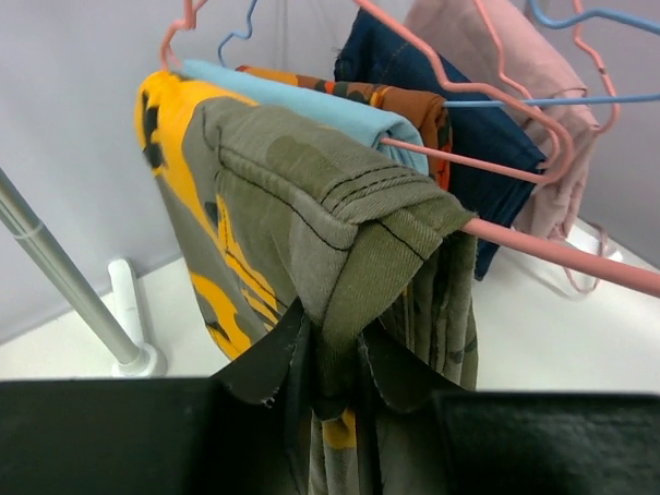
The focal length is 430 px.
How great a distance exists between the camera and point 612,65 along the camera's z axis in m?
0.530

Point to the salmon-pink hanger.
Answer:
(564,256)

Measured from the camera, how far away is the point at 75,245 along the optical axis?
56.7 cm

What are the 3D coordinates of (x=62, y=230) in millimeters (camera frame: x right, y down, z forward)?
(-346, -22, 546)

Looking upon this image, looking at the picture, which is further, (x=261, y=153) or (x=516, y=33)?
(x=516, y=33)

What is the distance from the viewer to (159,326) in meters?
0.565

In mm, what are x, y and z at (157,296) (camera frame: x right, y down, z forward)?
(-244, 69, 601)

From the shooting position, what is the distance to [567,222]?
0.487 metres

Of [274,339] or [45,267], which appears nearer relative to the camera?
[274,339]

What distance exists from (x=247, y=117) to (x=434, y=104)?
0.182 meters

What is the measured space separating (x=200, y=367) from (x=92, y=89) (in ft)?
1.123

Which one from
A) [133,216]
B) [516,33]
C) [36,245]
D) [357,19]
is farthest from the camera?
[133,216]

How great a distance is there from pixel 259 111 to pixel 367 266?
9.3cm

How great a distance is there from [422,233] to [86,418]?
87 mm

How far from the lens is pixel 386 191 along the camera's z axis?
11.3 centimetres

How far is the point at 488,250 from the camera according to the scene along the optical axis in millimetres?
452

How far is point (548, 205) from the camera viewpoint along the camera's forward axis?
0.414 metres

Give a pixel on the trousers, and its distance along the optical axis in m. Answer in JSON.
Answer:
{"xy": [290, 197], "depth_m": 0.126}

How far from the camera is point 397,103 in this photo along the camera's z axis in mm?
317
